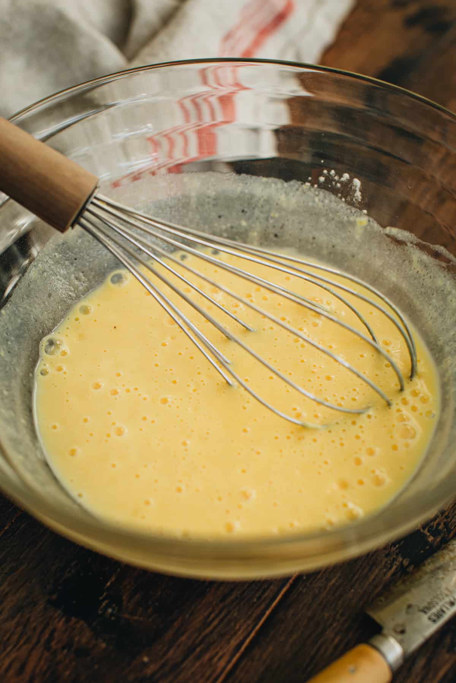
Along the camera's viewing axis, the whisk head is 399 mm out.
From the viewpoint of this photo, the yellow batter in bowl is 379 mm away.
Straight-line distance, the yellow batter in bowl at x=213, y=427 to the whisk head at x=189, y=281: 61 mm.
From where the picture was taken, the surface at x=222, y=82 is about 422 mm away.
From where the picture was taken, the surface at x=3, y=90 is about 453 mm away.
